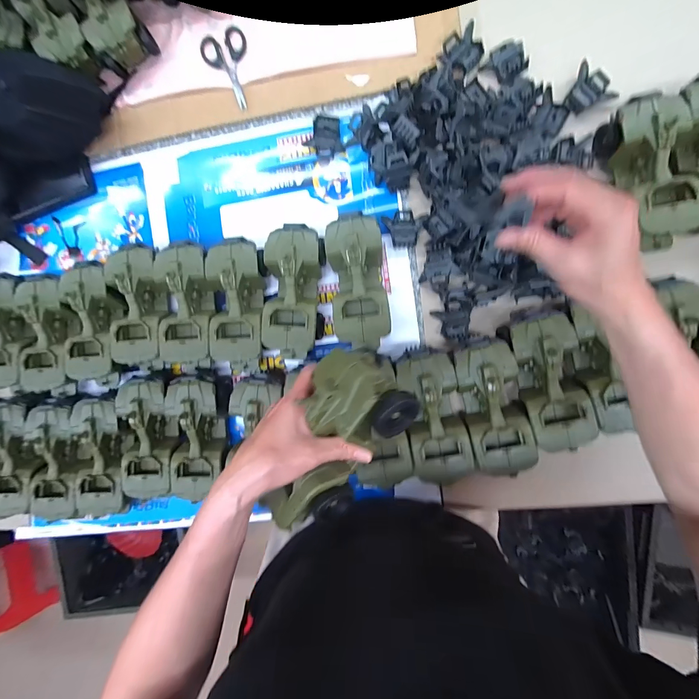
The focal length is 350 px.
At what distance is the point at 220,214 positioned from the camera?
0.57m

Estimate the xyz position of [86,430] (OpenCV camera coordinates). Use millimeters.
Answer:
(-389, 120, 513)

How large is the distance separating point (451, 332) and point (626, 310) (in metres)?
0.26

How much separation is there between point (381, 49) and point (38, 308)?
0.66m

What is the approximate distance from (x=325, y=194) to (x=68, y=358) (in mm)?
473

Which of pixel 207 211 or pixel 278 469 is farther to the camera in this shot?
pixel 207 211

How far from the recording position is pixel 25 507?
21.48 inches

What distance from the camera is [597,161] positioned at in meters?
0.49

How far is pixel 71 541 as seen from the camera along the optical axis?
1.06 metres

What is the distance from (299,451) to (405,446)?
22.7 cm

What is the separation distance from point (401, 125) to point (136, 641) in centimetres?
61.8

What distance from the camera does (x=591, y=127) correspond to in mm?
485

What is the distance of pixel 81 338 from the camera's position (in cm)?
51.7

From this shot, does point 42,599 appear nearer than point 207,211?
No

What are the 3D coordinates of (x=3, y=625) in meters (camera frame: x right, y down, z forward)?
(-1.175, 0.937, 1.179)

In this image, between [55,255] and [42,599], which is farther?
[42,599]

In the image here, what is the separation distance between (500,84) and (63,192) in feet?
2.34

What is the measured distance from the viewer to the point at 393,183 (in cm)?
51.7

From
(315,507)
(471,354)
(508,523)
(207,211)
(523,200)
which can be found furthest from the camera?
(508,523)

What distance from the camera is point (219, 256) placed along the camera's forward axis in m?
0.50

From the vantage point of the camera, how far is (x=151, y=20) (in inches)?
22.41

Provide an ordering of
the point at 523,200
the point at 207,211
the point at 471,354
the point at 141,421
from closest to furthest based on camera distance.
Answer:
the point at 523,200
the point at 471,354
the point at 141,421
the point at 207,211

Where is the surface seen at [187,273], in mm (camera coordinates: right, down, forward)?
(-237, -111, 506)
